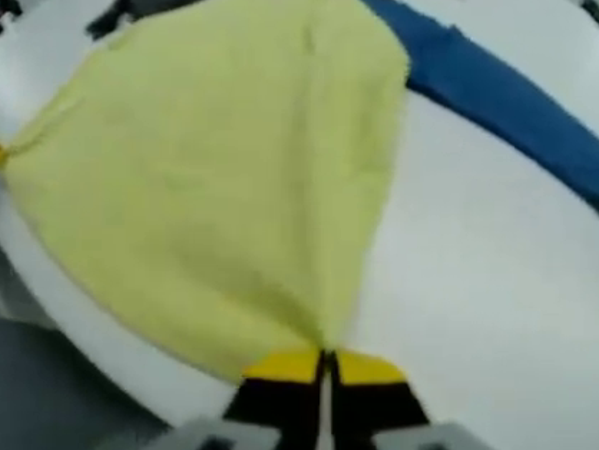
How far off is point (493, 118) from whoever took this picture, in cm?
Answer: Estimated at 19.0 centimetres.
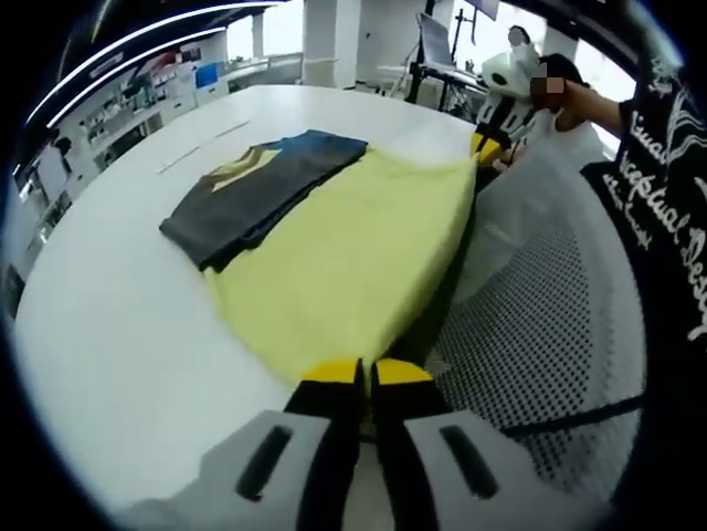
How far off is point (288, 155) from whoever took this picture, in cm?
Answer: Estimated at 35.9 centimetres.
